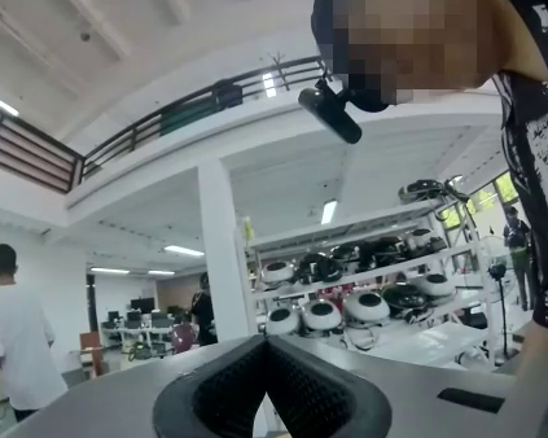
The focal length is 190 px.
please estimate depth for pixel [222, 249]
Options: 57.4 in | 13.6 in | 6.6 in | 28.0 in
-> 57.4 in
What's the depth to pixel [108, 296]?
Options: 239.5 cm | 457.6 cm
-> 457.6 cm
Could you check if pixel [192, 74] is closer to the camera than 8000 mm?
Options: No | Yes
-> Yes
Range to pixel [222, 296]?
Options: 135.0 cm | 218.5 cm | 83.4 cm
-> 135.0 cm
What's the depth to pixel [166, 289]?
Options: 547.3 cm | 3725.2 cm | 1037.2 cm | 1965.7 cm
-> 547.3 cm
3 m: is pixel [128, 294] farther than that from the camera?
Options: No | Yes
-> Yes
